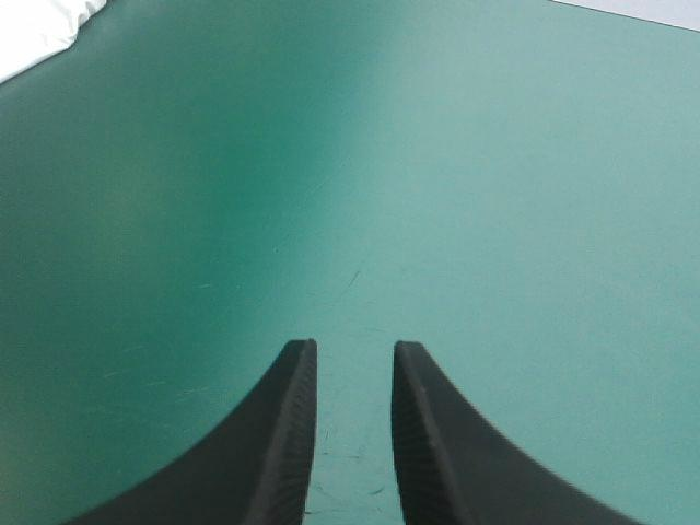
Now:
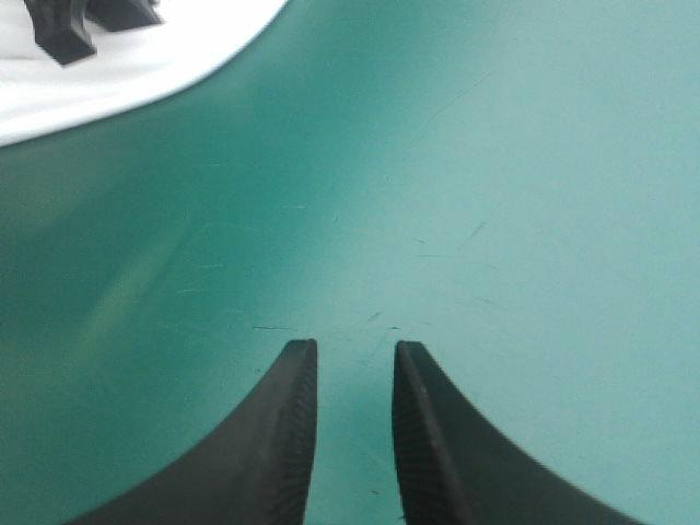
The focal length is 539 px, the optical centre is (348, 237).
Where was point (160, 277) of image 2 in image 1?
[82, 364]
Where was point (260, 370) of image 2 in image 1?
[186, 425]
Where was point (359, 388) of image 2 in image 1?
hidden
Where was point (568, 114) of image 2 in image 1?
[402, 182]
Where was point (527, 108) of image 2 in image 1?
[372, 183]
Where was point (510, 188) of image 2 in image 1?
[371, 240]
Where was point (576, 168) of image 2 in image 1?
[417, 218]
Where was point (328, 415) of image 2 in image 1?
hidden
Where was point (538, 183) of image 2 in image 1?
[391, 233]
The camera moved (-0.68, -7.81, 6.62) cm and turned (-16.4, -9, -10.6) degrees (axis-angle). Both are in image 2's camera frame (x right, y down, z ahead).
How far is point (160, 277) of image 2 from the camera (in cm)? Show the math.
In image 1: (82, 364)
Lens distortion: small
With the camera's turn undone = (82, 364) rotated by (16.4, 9, 10.6) degrees = (180, 165)
Shift in y = 165 - 277 = -112 px
Pixels from centre = 165 - 237 = -72 px
Depth = (focal length * move down - pixels from centre * move ahead) / shift = (539 * (-7.81) - (-72) * 6.62) / (-112) = (-4209.59 - (-476.64)) / (-112) = -3732.95 / (-112) = 33.3 cm
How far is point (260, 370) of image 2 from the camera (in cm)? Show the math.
In image 1: (186, 425)
Lens distortion: small
With the camera's turn undone = (186, 425) rotated by (16.4, 9, 10.6) degrees = (265, 238)
Shift in y = 238 - 370 = -132 px
Pixels from centre = 238 - 237 = 1 px
Depth = (focal length * move down - pixels from centre * move ahead) / shift = (539 * (-7.81) - 1 * 6.62) / (-132) = (-4209.59 - 6.62) / (-132) = -4216.21 / (-132) = 31.9 cm
